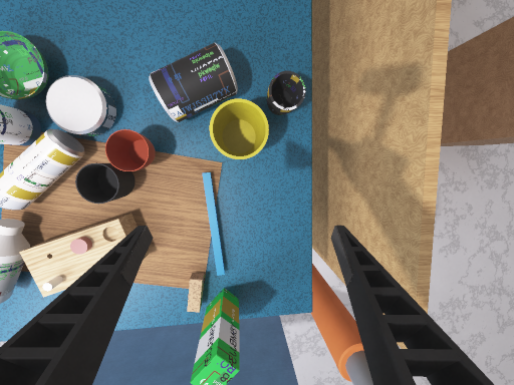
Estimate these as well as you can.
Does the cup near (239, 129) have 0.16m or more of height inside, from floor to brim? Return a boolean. False
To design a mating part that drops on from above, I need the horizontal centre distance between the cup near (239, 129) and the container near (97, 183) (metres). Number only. 0.22
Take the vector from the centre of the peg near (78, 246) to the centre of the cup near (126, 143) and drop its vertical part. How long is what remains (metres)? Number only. 0.17
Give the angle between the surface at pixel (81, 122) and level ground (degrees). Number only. 0
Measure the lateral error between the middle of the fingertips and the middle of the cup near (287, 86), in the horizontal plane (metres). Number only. 0.16
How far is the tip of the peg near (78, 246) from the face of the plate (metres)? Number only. 0.01
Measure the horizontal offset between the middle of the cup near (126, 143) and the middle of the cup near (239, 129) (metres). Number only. 0.16
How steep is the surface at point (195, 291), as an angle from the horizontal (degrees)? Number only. 1
